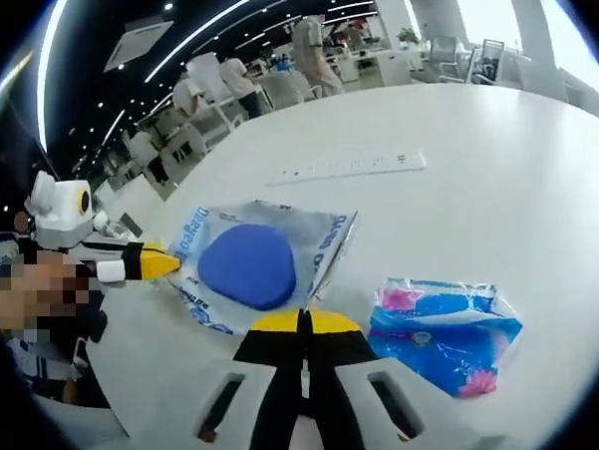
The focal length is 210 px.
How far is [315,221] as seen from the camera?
0.571 ft

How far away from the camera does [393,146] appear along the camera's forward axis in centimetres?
35.3

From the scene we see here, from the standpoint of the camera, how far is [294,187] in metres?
0.372

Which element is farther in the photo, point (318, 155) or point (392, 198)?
point (318, 155)

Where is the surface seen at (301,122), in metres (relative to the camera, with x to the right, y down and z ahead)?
(0.005, -0.327, 0.617)

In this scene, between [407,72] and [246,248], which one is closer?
[246,248]

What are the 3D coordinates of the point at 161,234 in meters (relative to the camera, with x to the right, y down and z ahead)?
(-0.355, 0.028, 0.461)

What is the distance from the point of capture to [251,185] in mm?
439

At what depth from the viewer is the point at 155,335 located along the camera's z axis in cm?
24.7

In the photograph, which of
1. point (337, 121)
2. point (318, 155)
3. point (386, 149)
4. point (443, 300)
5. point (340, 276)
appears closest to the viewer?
point (443, 300)

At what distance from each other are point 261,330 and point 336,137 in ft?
1.496

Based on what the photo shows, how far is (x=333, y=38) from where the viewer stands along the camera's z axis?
11.312ft

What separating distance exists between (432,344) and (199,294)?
20.9 cm

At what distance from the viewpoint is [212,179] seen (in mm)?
558

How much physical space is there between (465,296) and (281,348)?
17.1 cm

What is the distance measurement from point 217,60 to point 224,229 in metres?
6.128

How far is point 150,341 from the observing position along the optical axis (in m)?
0.241

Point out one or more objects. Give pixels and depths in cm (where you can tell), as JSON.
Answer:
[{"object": "clear plastic bag", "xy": [326, 237]}, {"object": "white power strip", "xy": [351, 166], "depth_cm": 35.4}]
